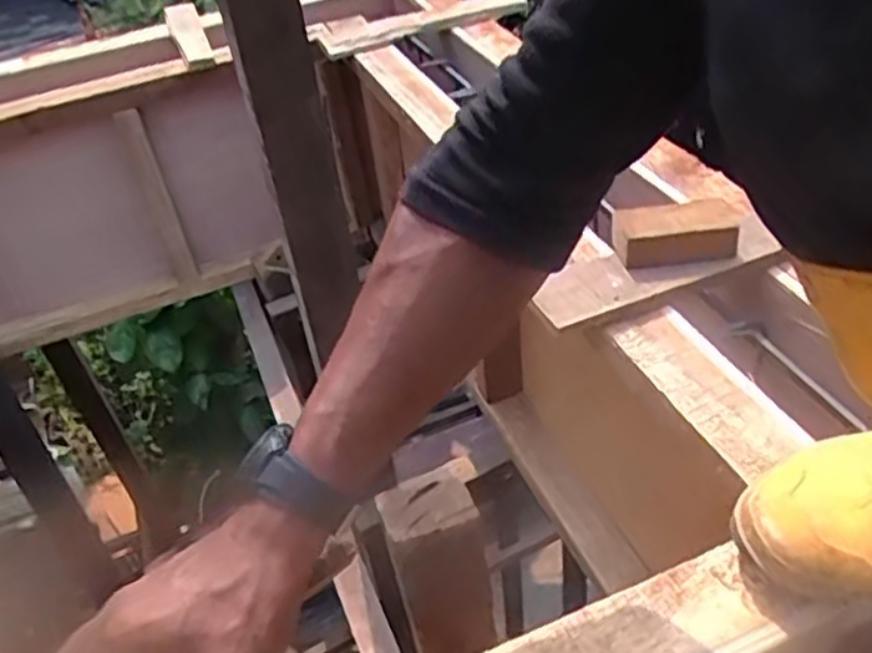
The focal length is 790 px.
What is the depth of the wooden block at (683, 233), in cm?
72.1
